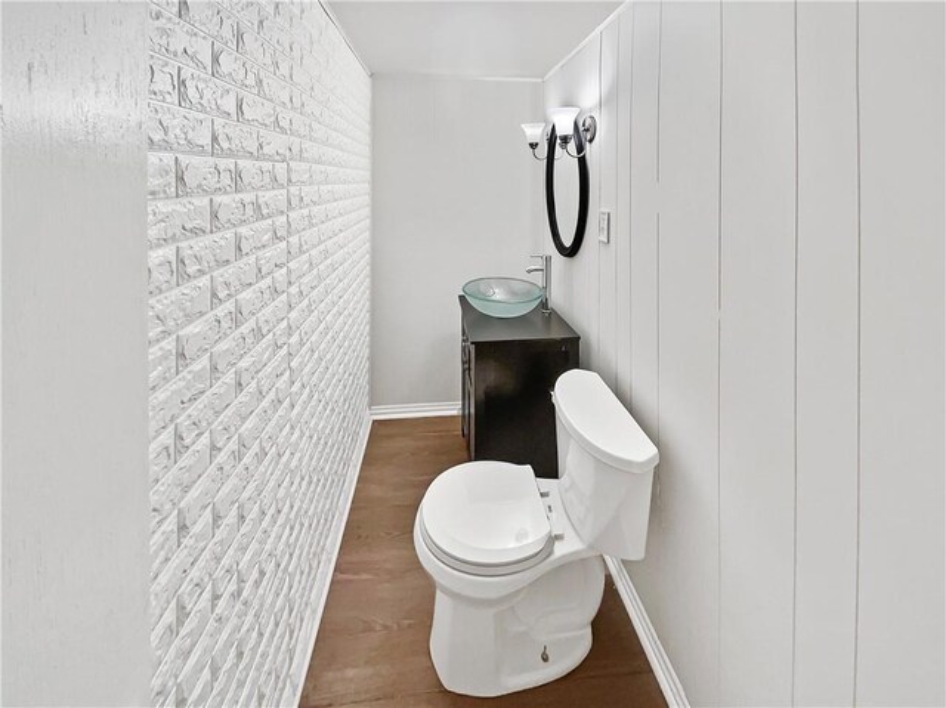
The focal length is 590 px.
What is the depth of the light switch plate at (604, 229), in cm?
224.7
